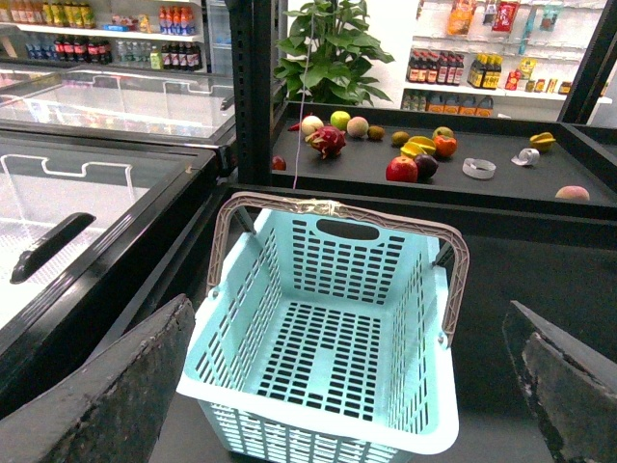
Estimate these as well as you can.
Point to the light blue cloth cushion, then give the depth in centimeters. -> light blue cloth cushion not found
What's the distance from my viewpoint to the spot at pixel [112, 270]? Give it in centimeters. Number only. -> 56.4
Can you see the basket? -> yes
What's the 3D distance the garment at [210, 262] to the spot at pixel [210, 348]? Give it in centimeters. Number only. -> not found
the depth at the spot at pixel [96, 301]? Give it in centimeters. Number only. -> 53.4
